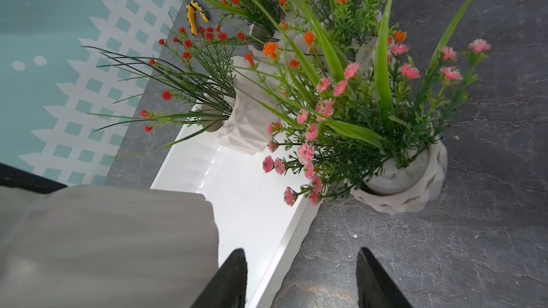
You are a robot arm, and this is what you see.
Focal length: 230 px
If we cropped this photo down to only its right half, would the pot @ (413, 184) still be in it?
yes
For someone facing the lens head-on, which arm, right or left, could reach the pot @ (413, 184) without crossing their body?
left
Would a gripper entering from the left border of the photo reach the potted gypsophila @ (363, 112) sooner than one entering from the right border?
no
